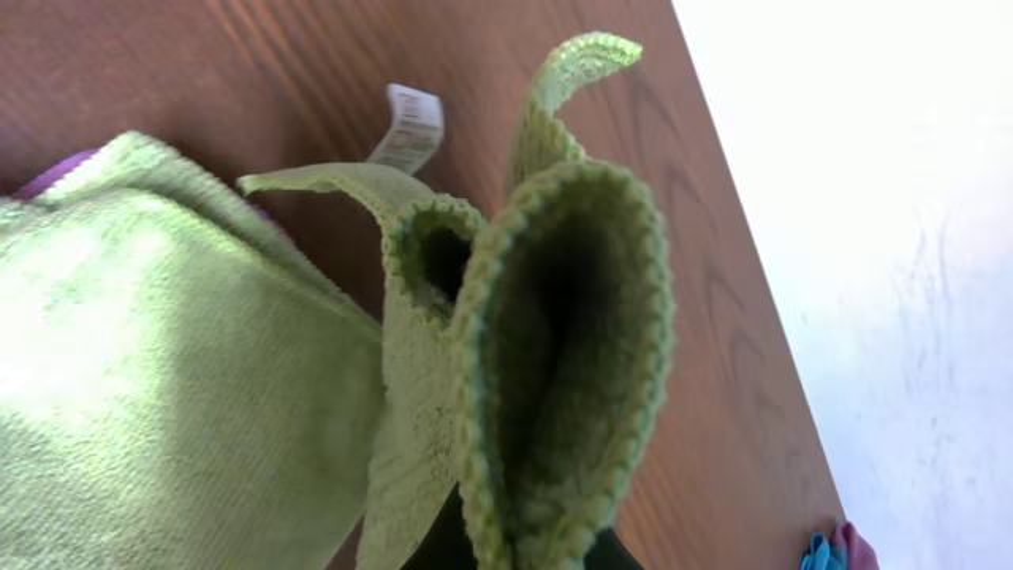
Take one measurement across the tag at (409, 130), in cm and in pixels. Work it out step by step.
Physical size ≈ 2.8 cm
Edges: (392, 125), (440, 139)
Apparent size = √((440 - 392)² + (139 - 125)²) = 50 px
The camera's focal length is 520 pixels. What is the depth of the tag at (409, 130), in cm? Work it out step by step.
Depth = focal length · physical size / apparent size = 520 · 2.8 / 50 = 29.1 cm
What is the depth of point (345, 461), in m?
0.176
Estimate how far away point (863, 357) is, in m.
0.644
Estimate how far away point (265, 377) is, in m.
0.161
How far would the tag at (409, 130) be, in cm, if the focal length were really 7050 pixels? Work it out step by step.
Depth = focal length · physical size / apparent size = 7050 · 2.8 / 50 = 394.8 cm
